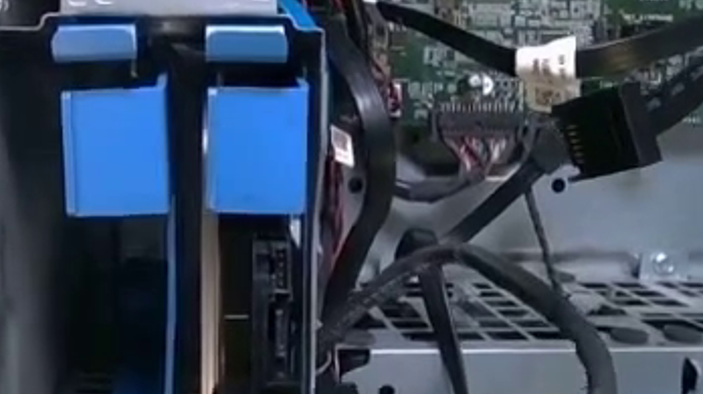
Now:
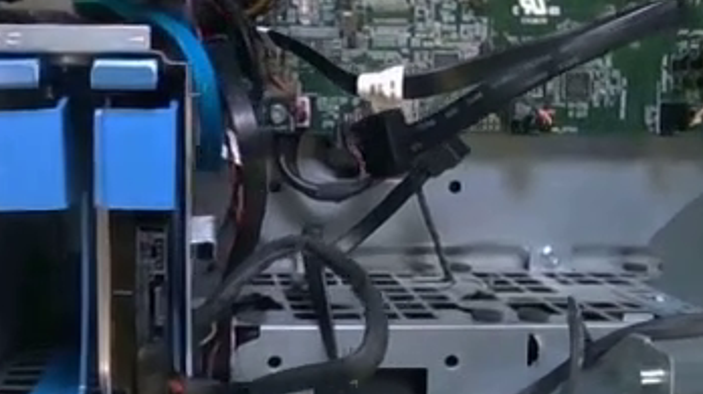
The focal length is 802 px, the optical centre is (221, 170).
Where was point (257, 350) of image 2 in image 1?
[366, 378]
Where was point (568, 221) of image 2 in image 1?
[685, 224]
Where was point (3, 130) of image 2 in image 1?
[90, 114]
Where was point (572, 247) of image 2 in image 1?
[689, 253]
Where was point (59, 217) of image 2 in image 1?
[112, 220]
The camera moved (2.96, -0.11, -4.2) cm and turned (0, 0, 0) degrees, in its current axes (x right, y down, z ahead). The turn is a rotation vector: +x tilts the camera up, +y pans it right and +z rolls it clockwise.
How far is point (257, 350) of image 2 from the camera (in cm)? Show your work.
Same point in image 1: (366, 378)
Lens distortion: small
With the camera's turn undone = (366, 378) rotated by (0, 0, 0) degrees = (366, 378)
Disparity in x = 366 - 257 = 109 px
Pixels from centre = 366 - 221 = 145 px
Depth = (focal length × move right - pixels from centre × move ahead) / disparity = (802 × 2.96 - 145 × (-4.2)) / 109 = (2373.92 - (-609)) / 109 = 2982.92 / 109 = 27.4 cm
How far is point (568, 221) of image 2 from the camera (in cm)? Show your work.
Same point in image 1: (685, 224)
Lens distortion: small
With the camera's turn undone = (685, 224) rotated by (0, 0, 0) degrees = (685, 224)
Disparity in x = 685 - 568 = 117 px
Pixels from centre = 685 - 221 = 464 px
Depth = (focal length × move right - pixels from centre × move ahead) / disparity = (802 × 2.96 - 464 × (-4.2)) / 117 = (2373.92 - (-1948.8)) / 117 = 4322.72 / 117 = 36.9 cm
